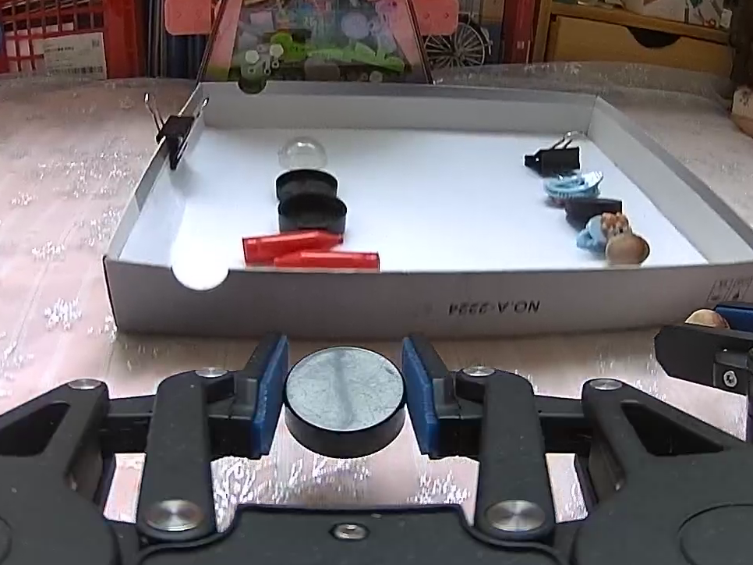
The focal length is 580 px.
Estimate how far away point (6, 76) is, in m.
0.453
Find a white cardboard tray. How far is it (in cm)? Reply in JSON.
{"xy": [471, 244], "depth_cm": 28.6}
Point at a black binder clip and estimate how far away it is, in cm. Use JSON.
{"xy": [557, 160], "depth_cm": 35.9}
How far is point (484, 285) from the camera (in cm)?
20.9
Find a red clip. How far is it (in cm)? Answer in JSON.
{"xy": [259, 247], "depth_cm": 25.5}
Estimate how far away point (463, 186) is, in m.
0.342
